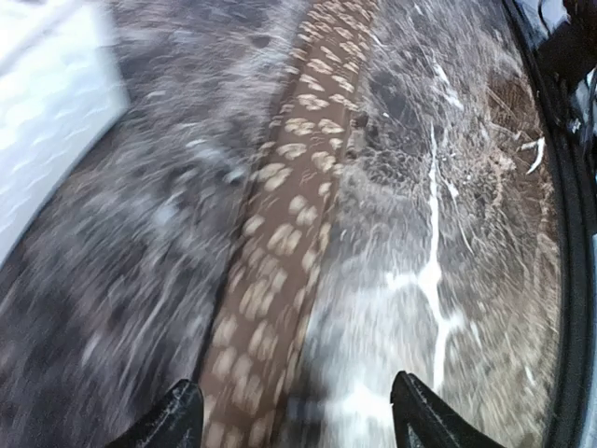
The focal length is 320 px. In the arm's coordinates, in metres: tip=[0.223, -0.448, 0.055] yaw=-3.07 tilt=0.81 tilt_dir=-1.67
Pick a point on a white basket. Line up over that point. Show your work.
White basket: pixel (62, 95)
Where the gripper would land: (284, 384)
Offset right in the picture ~ -0.100 m
Offset up in the picture ~ 0.105 m
Picture right, in the arm's axes = (cos(yaw), sin(yaw)) = (cos(-3.07), sin(-3.07)) = (-0.997, -0.072)
Picture up, in the arm's axes = (-sin(yaw), cos(yaw)) = (0.072, -0.997)
Move = offset right * picture right + offset up * picture up = -0.100 * (-0.997, -0.072) + 0.105 * (0.072, -0.997) = (0.107, -0.097) m
Goal = tip + move = (0.223, -0.448) + (0.107, -0.097) = (0.330, -0.545) m
Distance to move = sqrt(0.107**2 + (-0.097)**2) = 0.144 m
Lined up before the move (within 0.02 m)? 0.144 >= 0.02, so no
